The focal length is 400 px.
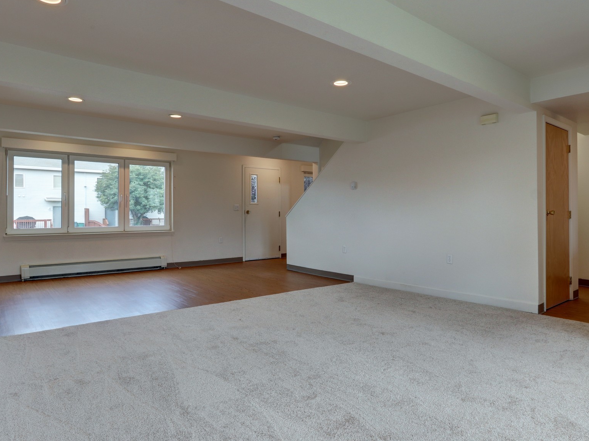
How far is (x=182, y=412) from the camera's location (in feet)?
6.95

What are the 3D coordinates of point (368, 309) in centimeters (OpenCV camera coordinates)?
(80, 95, 427)

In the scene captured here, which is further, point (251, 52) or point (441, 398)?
point (251, 52)

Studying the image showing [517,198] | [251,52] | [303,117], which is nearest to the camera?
[251,52]

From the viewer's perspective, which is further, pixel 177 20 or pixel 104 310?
pixel 104 310

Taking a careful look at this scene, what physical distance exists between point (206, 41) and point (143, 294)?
11.0ft

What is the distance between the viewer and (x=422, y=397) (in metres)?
2.24

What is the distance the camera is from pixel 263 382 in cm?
247

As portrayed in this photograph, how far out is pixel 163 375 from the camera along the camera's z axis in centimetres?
259

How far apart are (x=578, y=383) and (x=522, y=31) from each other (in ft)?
8.06

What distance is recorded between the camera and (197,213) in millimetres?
7887

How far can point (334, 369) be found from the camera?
266 centimetres

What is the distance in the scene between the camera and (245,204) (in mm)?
8559

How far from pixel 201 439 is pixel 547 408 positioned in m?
1.78

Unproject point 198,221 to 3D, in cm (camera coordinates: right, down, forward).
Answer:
(-188, 2, 791)

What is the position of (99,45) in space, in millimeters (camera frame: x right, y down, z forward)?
(-1545, -1390, 3174)

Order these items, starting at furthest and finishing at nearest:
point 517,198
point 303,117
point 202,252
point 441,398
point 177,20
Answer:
point 202,252, point 303,117, point 517,198, point 177,20, point 441,398

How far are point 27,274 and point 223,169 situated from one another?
3788mm

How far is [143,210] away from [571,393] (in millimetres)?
6825

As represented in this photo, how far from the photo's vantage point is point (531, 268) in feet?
13.2

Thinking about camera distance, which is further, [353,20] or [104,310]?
[104,310]

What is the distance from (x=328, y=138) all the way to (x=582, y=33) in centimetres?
298

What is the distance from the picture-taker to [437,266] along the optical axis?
4894 mm
